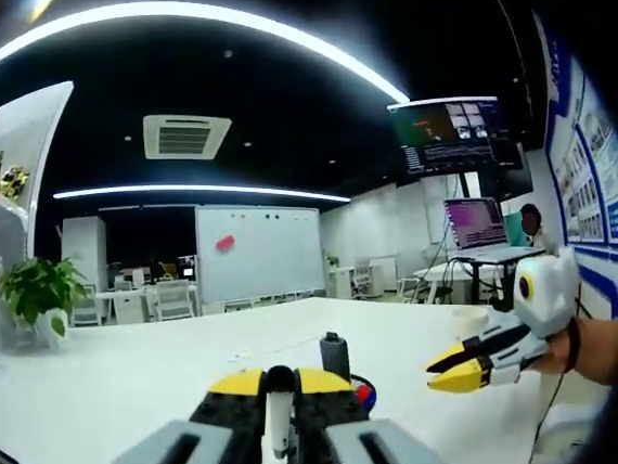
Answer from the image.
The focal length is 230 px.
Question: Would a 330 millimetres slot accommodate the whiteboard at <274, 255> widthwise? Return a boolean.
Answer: False

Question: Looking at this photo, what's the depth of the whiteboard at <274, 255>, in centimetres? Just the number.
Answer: 149.4

